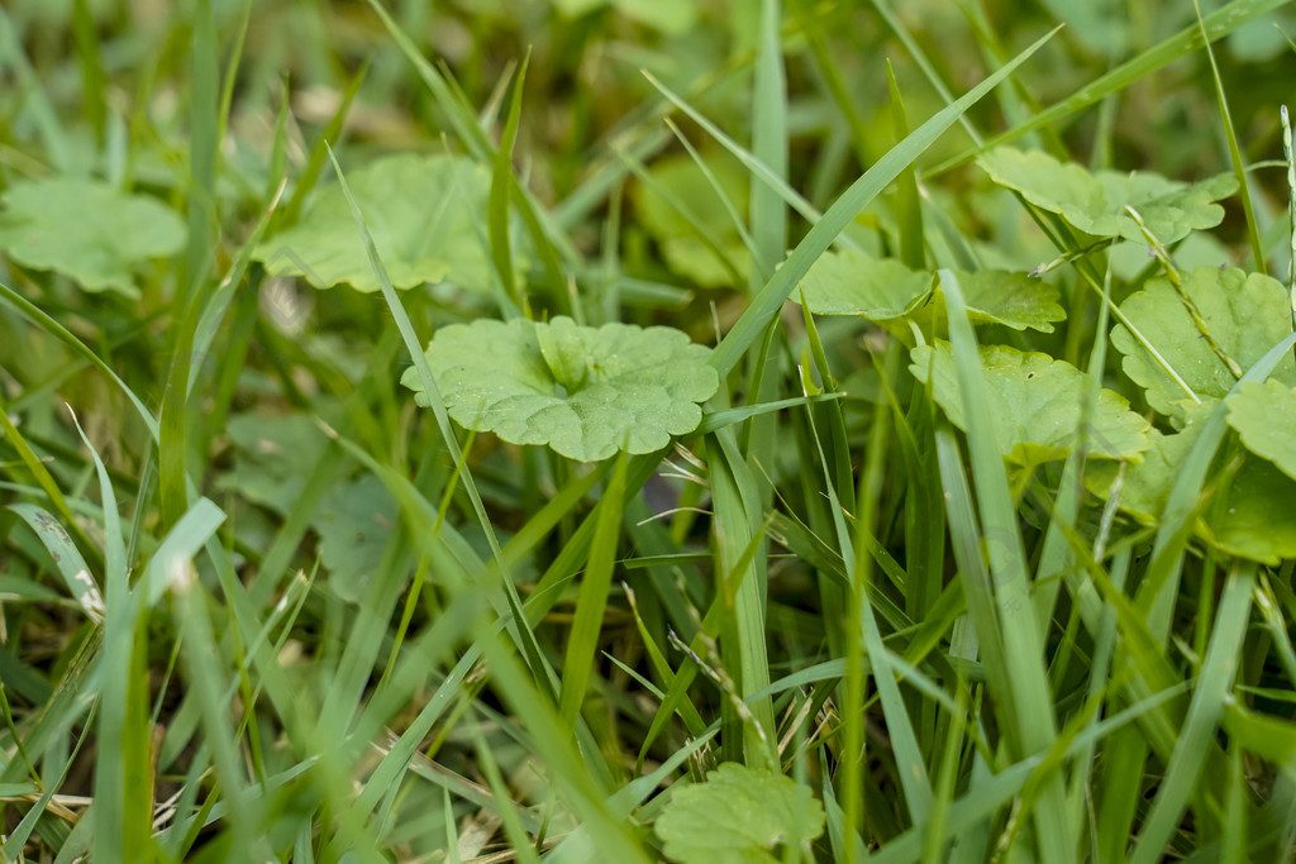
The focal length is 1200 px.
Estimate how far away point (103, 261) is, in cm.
16.4
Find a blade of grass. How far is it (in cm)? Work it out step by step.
Position in the image: (846, 216)
Endpoints: (710, 362), (1056, 30)
Size in the image = sqrt((1056 - 710)^2 + (362 - 30)^2) = 480 px
Real size ≈ 5.2 cm
Depth = focal length * real size / size in the image = 1200 * 5.2 / 480 = 13.0 cm
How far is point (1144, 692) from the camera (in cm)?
11.1
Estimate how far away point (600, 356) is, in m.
0.136
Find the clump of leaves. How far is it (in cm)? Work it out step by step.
Position in the image: (570, 383)
Endpoints: (406, 371), (714, 391)
Size in the image = sqrt((714 - 406)^2 + (391 - 371)^2) = 309 px
Real size ≈ 3.3 cm
Depth = focal length * real size / size in the image = 1200 * 3.3 / 309 = 12.8 cm
